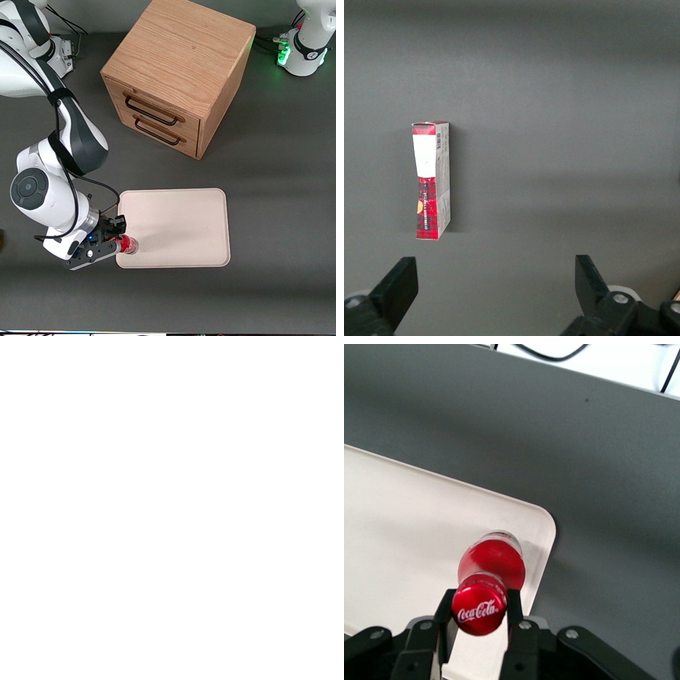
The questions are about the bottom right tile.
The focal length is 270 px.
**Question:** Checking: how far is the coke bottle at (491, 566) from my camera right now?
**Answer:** 17.6 centimetres or so.

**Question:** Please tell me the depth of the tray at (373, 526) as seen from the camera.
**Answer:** I'd estimate 39.1 centimetres.

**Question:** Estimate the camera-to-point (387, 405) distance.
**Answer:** That's 39.5 centimetres.

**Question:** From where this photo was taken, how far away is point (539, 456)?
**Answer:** It's about 37.3 centimetres away.

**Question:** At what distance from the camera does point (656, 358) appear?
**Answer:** About 36.6 centimetres.

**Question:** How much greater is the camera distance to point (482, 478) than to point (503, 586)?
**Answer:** That's about 24.2 centimetres.

